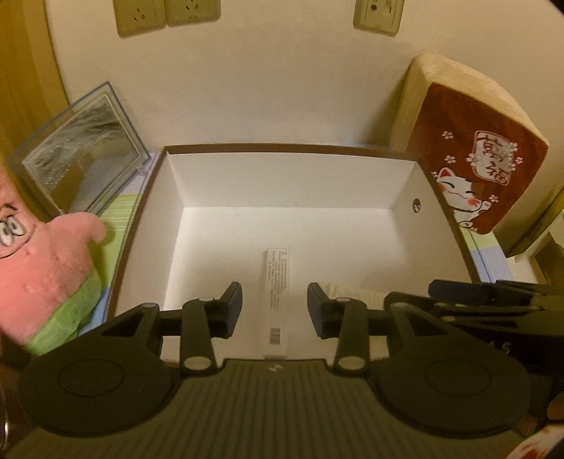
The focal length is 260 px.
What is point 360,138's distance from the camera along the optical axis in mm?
510

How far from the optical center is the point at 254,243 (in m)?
0.354

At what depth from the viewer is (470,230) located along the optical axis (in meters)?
0.381

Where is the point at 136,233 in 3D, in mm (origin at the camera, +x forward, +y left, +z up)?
(231, 134, -9)

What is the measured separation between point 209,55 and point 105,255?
0.347 meters

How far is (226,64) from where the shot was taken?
36.6 cm

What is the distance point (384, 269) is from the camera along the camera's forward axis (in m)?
0.337

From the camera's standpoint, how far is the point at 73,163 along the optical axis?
306mm

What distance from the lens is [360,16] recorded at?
0.308m

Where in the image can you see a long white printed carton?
(277, 300)

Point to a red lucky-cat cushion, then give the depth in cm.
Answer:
(486, 165), 28.9 cm

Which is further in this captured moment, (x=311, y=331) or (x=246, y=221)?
(x=246, y=221)

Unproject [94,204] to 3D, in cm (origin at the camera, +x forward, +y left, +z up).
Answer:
(34.9, 28.9, 3.1)

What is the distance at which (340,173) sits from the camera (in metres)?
0.338

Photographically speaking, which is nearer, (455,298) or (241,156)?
(455,298)

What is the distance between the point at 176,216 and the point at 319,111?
316 millimetres

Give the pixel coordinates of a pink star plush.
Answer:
(42, 268)

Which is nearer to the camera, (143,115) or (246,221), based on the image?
(246,221)

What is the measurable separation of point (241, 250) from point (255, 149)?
132mm

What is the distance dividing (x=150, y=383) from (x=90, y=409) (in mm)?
17
